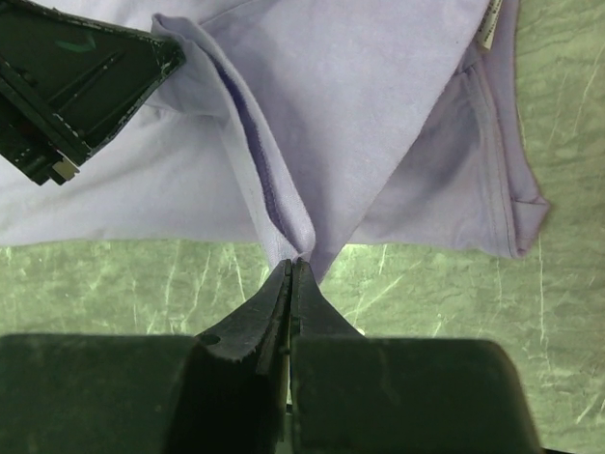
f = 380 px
- how far away is the surface at (123, 54) from the camera in this shot
- 188 millimeters
- From the camera, how far is the surface at (436, 294)?
- 247 millimeters
- What's farther from the viewpoint: the surface at (37, 187) or the surface at (390, 169)?
- the surface at (37, 187)
- Which is the more distant of the surface at (532, 173) and the surface at (151, 181)?
- the surface at (151, 181)
- If I'm looking through this camera, how far away is the surface at (142, 35)?
- 193 millimeters
- Tell me the distance between the surface at (436, 294) and the surface at (142, 35).
- 228 millimeters
- Compute the norm of the vector from the surface at (37, 187) to the surface at (151, 181).
- 136 millimeters
